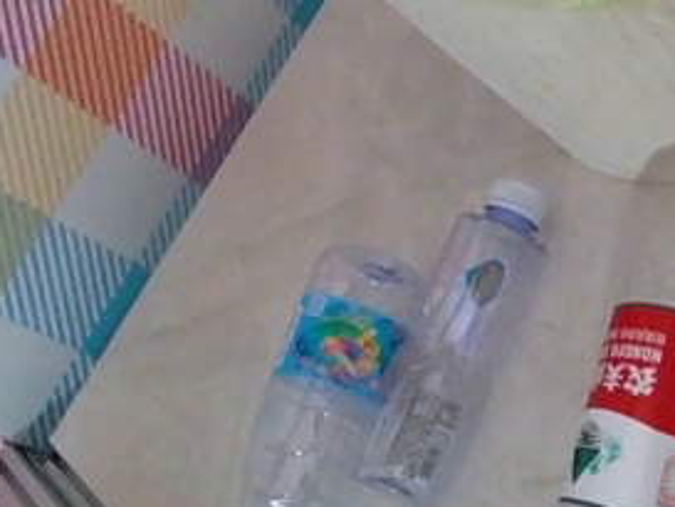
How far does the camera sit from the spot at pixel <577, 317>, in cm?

52.1 cm

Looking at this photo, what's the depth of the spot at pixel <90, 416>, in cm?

79.3 cm

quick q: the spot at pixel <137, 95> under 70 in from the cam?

yes

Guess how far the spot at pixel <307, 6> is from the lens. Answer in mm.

906 mm

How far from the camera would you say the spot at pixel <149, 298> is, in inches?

32.0 in

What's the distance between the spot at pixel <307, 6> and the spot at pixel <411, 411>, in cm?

51.3 cm

